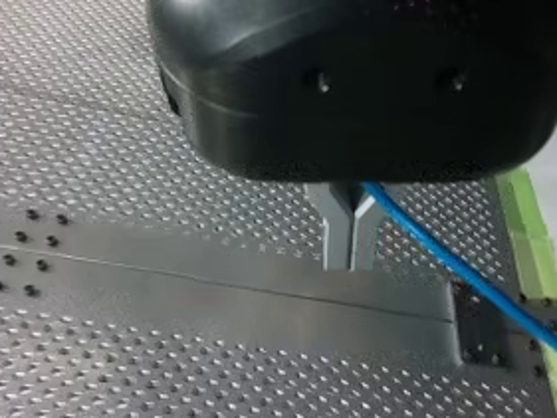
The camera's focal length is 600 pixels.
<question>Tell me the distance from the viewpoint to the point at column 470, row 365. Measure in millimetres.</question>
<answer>586 millimetres</answer>
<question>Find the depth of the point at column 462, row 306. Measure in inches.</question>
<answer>24.8 inches</answer>
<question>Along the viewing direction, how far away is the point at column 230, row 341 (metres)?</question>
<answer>0.566 metres</answer>
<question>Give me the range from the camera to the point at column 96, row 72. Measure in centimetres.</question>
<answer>80.5 centimetres</answer>
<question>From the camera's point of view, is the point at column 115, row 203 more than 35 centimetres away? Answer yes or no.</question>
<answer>yes</answer>
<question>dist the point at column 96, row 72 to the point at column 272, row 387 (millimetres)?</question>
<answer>489 millimetres</answer>
